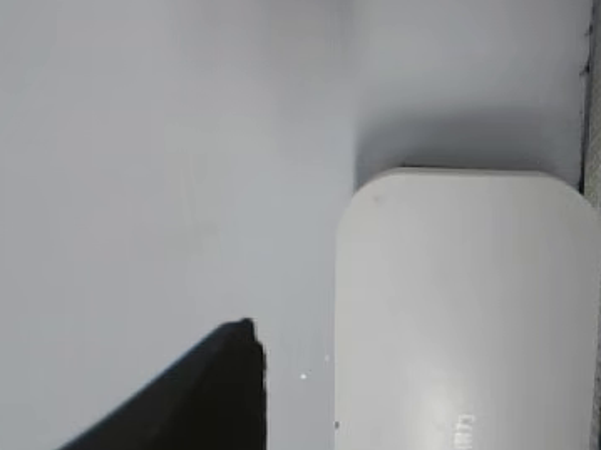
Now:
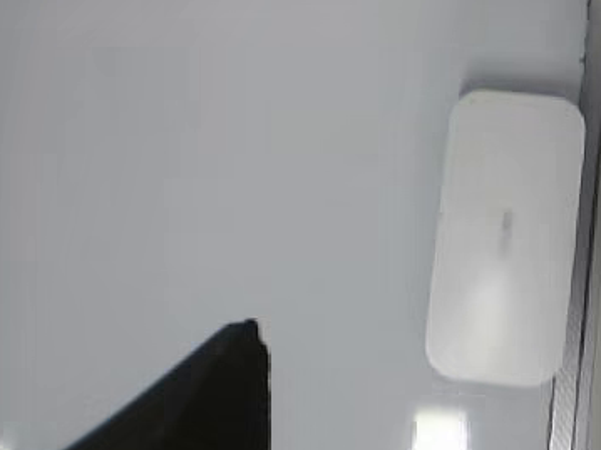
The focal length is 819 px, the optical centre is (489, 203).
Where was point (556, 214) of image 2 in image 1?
[553, 368]
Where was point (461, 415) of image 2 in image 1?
out of view
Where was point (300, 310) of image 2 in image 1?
out of view
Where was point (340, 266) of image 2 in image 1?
out of view
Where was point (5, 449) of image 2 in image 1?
out of view
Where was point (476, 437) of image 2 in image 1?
out of view
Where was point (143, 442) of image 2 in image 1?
on the gripper
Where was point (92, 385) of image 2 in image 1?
out of view
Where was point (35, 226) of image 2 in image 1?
out of view
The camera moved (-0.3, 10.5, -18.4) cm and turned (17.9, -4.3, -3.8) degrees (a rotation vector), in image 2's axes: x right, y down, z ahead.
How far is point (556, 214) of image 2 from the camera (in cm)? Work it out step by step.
Match in image 1: (553, 368)
Lens distortion: small
With the camera's turn undone = (553, 368) rotated by (-17.9, 4.3, 3.8) degrees = (606, 672)
Disparity in y = 672 - 214 = 458 px
Pixels from centre = 672 - 203 = 469 px
Depth = (focal length × move down - pixels from centre × move ahead) / disparity = (819 × 10.5 - 469 × (-18.4)) / 458 = (8599.5 - (-8629.6)) / 458 = 17229.1 / 458 = 37.6 cm
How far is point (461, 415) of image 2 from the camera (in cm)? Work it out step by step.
Match in image 1: out of view, so can't triangulate
Depth ≈ 38.2 cm
